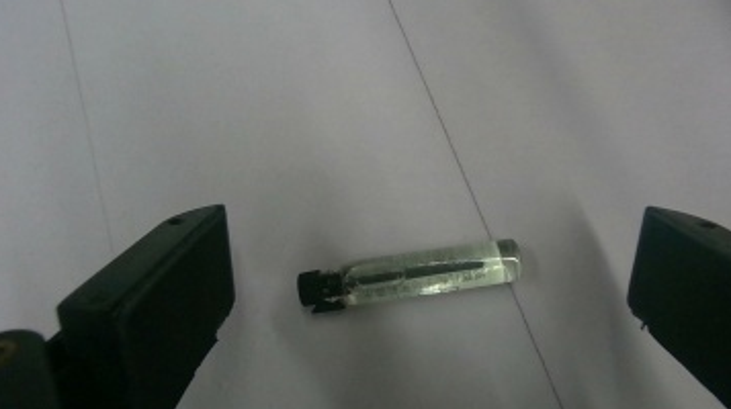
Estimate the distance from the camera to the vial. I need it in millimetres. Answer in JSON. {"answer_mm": 105}
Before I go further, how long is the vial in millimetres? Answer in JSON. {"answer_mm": 52}
